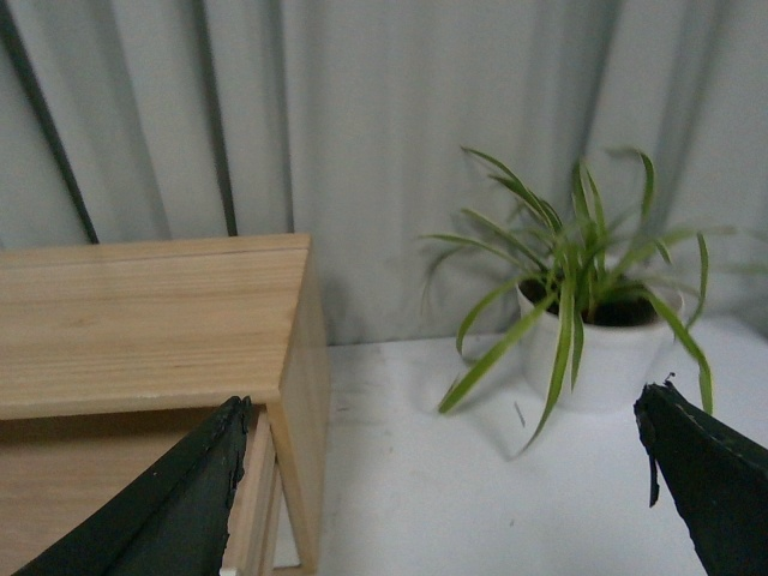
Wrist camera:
Q1. Can you tell me the distance from the gripper's fingers to the white pot @ (588, 337)?
(A) 0.427 m
(B) 0.251 m
A1. (A) 0.427 m

